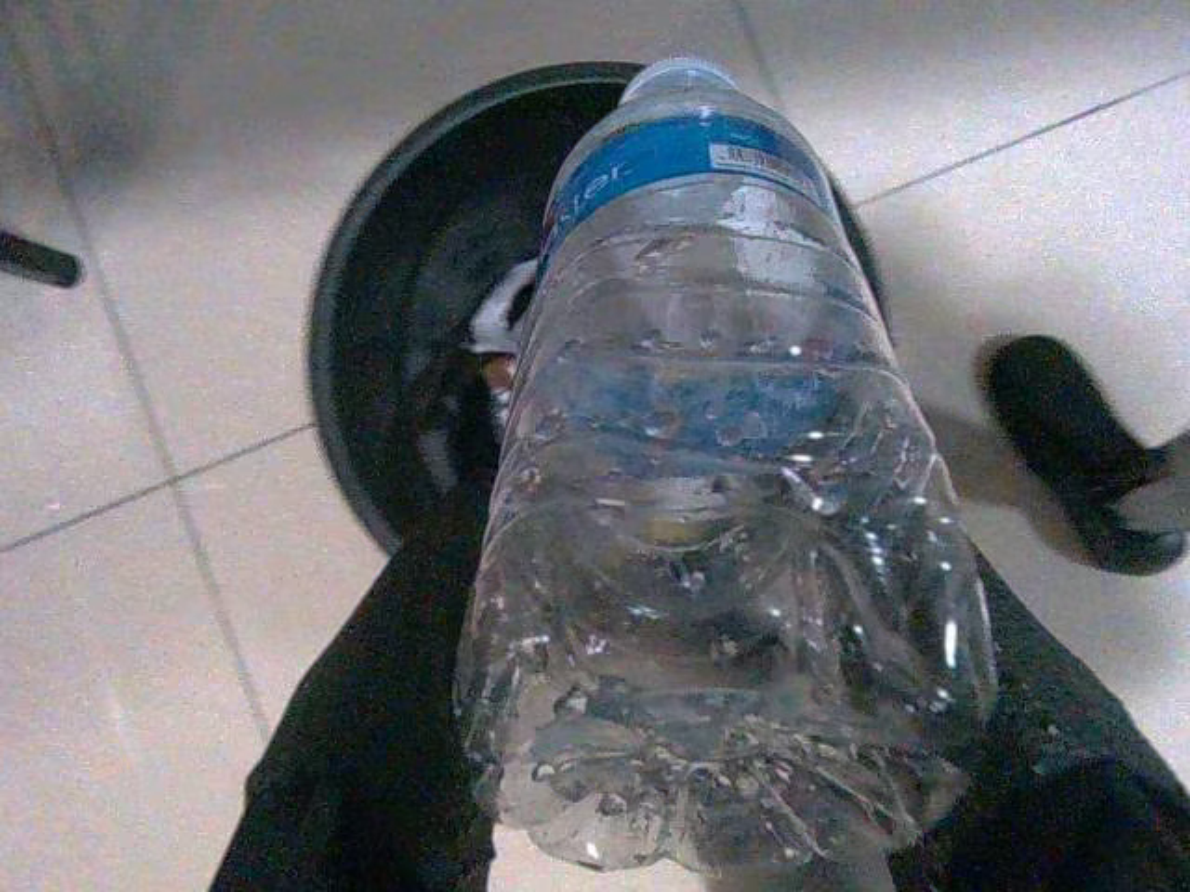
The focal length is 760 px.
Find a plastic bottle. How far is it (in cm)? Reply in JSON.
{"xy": [726, 658], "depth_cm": 6.4}
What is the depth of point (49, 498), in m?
0.605
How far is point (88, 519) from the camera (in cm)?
60.4
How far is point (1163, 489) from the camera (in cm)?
47.5
